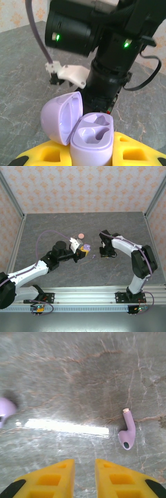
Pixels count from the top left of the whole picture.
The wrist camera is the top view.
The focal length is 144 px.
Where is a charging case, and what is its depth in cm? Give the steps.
Pixel: (92, 140)
Opposite edges: (46, 133), (113, 133)
Size in the image = 113 - 46 = 67 px
Real size ≈ 3.3 cm
Depth = focal length × real size / size in the image = 144 × 3.3 / 67 = 7.1 cm
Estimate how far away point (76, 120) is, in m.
0.089
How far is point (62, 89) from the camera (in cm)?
41.5
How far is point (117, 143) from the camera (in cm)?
7.2
